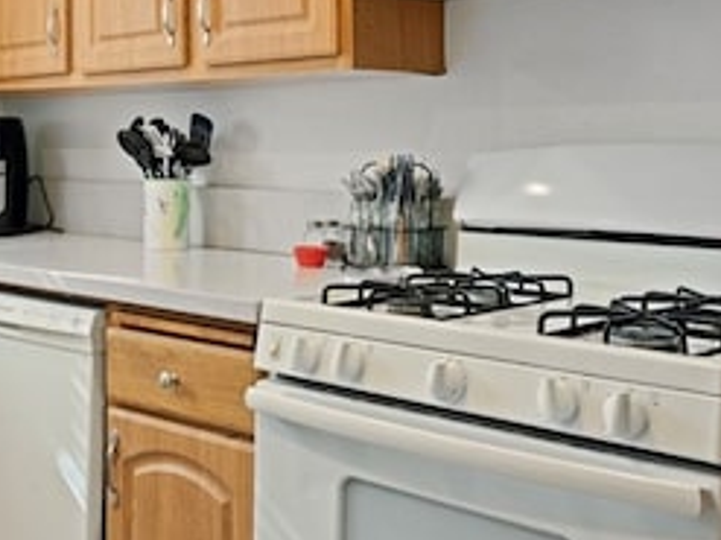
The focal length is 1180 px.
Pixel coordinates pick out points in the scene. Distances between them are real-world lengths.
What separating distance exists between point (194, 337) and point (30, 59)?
3.90 feet

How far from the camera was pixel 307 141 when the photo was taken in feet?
8.96

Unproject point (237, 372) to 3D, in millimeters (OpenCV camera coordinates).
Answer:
(-212, 172, 2028)

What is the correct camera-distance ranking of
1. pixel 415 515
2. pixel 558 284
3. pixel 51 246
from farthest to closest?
1. pixel 51 246
2. pixel 558 284
3. pixel 415 515

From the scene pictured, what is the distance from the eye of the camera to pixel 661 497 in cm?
148

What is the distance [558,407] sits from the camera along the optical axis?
1.57 meters

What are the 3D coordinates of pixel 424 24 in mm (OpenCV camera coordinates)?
(130, -502, 2409)

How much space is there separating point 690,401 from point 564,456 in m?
0.18

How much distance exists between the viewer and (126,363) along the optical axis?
2.20m

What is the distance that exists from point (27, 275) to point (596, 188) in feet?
3.69

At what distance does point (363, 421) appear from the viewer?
1.76 metres

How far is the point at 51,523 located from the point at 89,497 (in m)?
0.14

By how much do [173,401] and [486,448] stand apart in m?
0.71

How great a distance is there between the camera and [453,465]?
5.55ft

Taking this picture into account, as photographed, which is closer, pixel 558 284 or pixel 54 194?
pixel 558 284

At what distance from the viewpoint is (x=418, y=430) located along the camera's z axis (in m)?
1.70

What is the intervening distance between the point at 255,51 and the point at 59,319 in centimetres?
67

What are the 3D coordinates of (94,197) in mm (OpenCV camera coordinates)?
(-737, -200, 3207)

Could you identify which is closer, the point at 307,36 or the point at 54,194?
the point at 307,36

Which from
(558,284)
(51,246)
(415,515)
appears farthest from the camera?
(51,246)

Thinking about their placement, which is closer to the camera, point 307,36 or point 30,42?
point 307,36

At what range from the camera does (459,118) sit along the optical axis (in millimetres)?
2454

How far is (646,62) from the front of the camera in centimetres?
219
